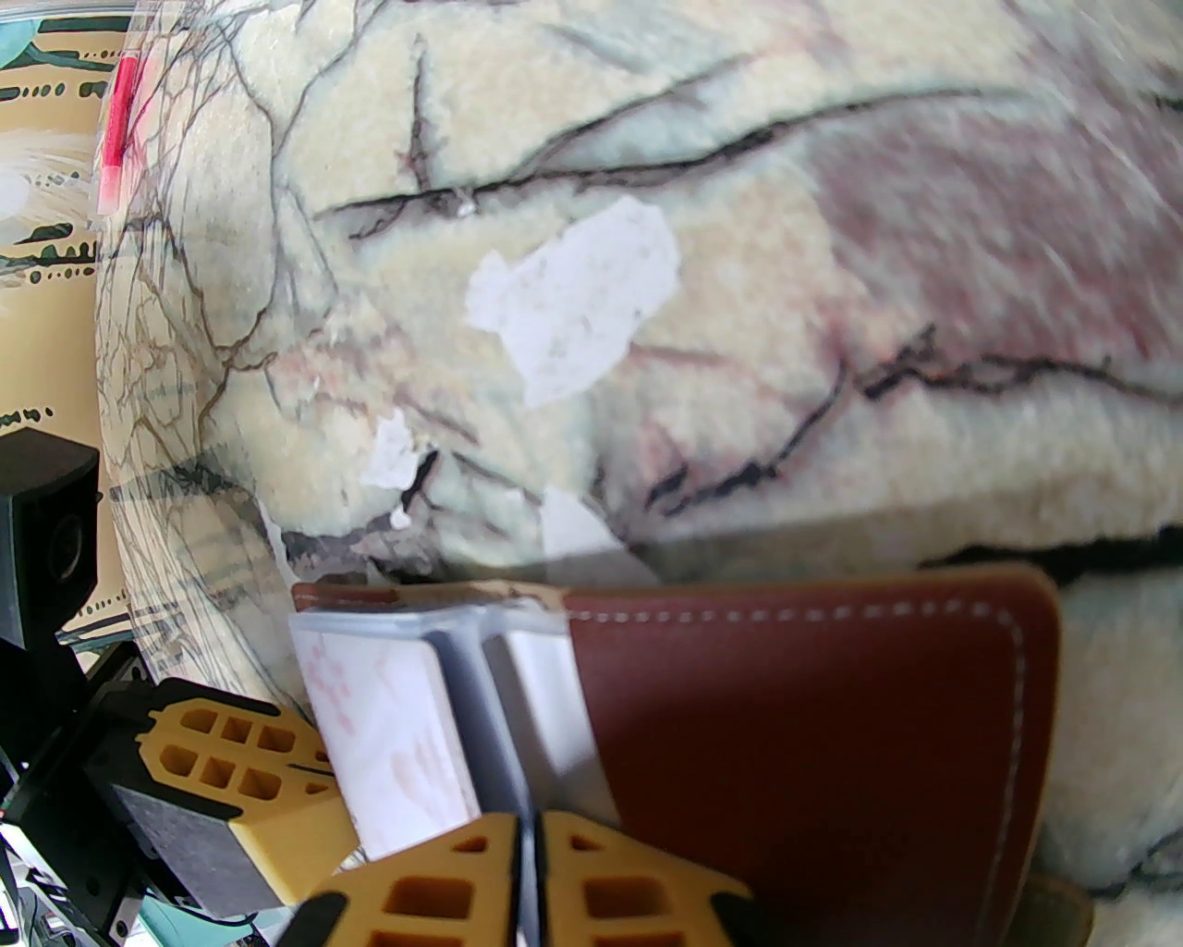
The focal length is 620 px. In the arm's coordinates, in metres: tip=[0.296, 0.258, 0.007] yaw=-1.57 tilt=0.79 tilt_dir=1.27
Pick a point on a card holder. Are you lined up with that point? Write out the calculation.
Card holder: pixel (814, 740)
Going straight down, the gripper lands at: (547, 786)
Offset right in the picture ~ 0.039 m
Offset up in the picture ~ 0.031 m
Picture right, in the arm's axes = (cos(yaw), sin(yaw)) = (cos(-1.57), sin(-1.57)) = (0.001, -1.000)
Picture up, in the arm's axes = (-sin(yaw), cos(yaw)) = (1.000, 0.001)
Move = offset right * picture right + offset up * picture up = 0.039 * (0.001, -1.000) + 0.031 * (1.000, 0.001) = (0.031, -0.039) m
New position = tip + move = (0.296, 0.258) + (0.031, -0.039) = (0.327, 0.219) m
Distance to move = sqrt(0.031**2 + (-0.039)**2) = 0.050 m
Lined up (within 0.02 m)? 0.050 >= 0.02, so no
